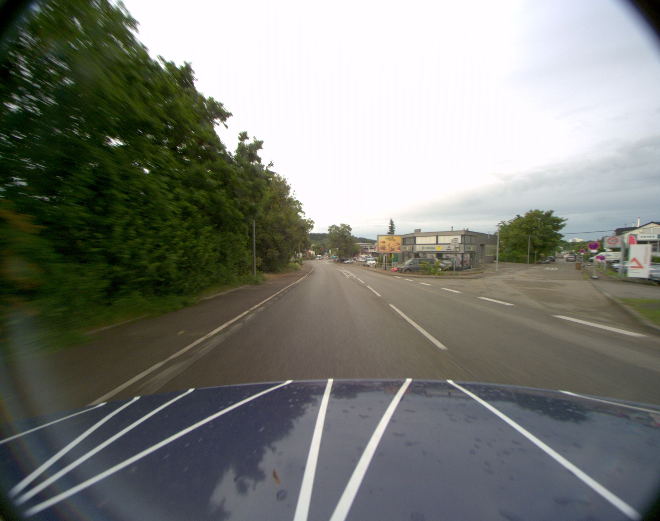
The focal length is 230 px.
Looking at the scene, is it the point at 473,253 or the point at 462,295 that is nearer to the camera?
the point at 462,295

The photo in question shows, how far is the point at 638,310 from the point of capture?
6310 millimetres

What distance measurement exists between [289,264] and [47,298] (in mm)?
26734

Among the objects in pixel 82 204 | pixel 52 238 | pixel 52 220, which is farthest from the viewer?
pixel 82 204

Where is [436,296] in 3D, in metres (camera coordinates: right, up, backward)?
(4.37, -1.38, -9.60)

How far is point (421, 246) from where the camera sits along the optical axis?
40.2 m

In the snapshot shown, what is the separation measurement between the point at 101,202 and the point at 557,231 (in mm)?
72641

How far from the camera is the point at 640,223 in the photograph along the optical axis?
57.2 meters

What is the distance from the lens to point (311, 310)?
7.79m

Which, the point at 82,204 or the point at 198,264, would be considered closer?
the point at 82,204

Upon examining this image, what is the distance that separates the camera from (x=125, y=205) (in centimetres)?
564

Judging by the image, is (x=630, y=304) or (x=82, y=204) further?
(x=630, y=304)

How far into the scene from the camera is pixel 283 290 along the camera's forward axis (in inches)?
471

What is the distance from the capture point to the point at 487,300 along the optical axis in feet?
27.9

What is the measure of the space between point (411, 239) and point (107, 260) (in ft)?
143

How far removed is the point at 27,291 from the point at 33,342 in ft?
2.78

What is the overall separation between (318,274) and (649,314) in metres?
24.1

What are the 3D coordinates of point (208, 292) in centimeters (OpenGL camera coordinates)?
(-502, -119, -949)

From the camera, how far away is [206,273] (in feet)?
30.2

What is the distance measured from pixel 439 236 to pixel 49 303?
41.3 m

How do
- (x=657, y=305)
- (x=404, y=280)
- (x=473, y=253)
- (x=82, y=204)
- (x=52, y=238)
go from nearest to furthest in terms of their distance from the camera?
(x=52, y=238)
(x=82, y=204)
(x=657, y=305)
(x=404, y=280)
(x=473, y=253)

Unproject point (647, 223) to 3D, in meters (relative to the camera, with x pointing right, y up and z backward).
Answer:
(77.06, 9.69, -56.40)

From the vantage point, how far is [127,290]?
5877 millimetres
